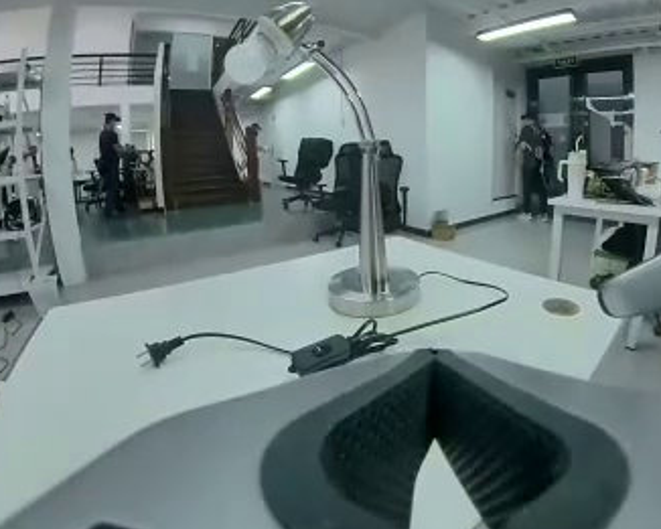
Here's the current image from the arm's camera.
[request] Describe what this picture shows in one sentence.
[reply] A silver desk lamp with a black cord stands on a white table in front of a gripper, with office chairs, a dark staircase and a few people in the room behind it.
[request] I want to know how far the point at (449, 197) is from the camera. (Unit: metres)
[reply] 3.47 m
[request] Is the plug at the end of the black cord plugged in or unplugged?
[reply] Unplugged
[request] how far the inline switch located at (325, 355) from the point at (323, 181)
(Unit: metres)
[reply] 4.56 m
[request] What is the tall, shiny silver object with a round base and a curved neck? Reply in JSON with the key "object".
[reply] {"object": "desk lamp"}
